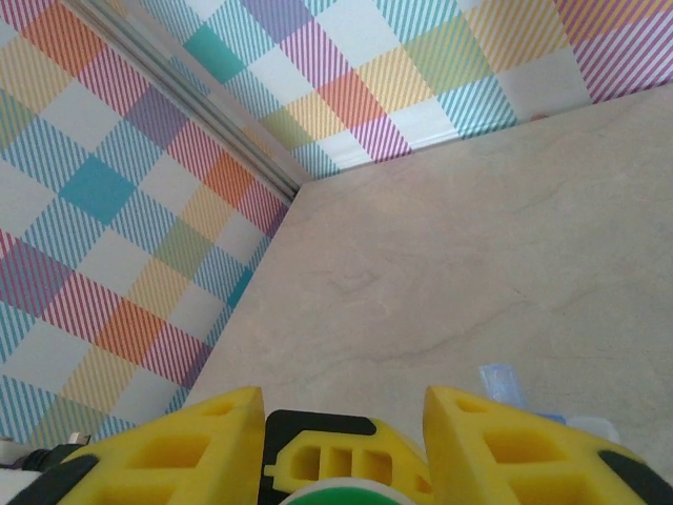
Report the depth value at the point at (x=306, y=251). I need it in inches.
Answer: 28.3 inches
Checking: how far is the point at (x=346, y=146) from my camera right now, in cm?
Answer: 74.9 centimetres
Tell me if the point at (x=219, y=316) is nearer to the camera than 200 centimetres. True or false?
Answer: True
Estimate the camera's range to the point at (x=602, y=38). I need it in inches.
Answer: 17.0 inches
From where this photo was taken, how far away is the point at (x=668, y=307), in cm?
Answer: 31.6 centimetres
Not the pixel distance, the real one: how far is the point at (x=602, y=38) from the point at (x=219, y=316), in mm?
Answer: 735 millimetres
